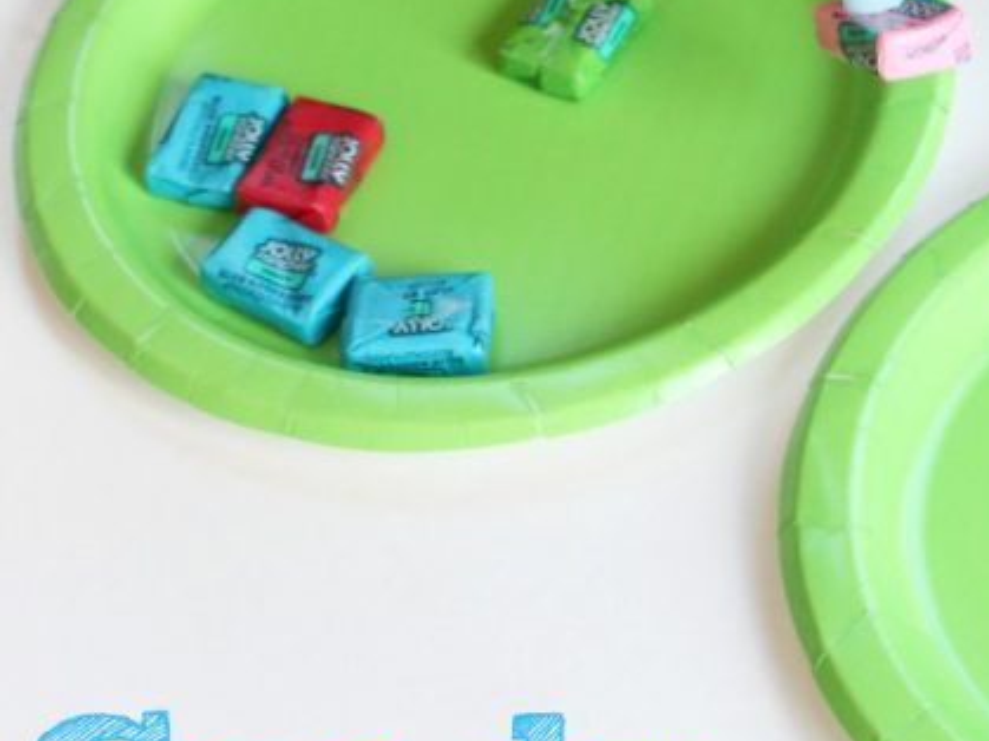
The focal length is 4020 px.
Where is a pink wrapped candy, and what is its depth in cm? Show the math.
Pixel: (898, 36)
Edges: (817, 34), (971, 38)
Span in the image = √((971 - 817)² + (38 - 34)²) = 154 px
Physical span ≈ 2.8 cm
Distance from the camera = focal length × physical span / span in the image = 4020 × 2.8 / 154 = 73.1 cm
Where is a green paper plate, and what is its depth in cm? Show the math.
Pixel: (477, 147)
Edges: (20, 140), (950, 81)
Span in the image = √((950 - 20)² + (140 - 81)²) = 932 px
Physical span ≈ 17.8 cm
Distance from the camera = focal length × physical span / span in the image = 4020 × 17.8 / 932 = 76.8 cm
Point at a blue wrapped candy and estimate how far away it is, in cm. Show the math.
Pixel: (284, 274)
Edges: (211, 251), (345, 296)
Span in the image = √((345 - 211)² + (296 - 251)²) = 141 px
Physical span ≈ 2.6 cm
Distance from the camera = focal length × physical span / span in the image = 4020 × 2.6 / 141 = 74.1 cm
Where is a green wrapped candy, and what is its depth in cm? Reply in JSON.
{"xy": [574, 31], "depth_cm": 76.8}
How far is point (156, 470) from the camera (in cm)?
70.5
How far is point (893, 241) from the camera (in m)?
0.73
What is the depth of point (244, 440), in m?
0.71
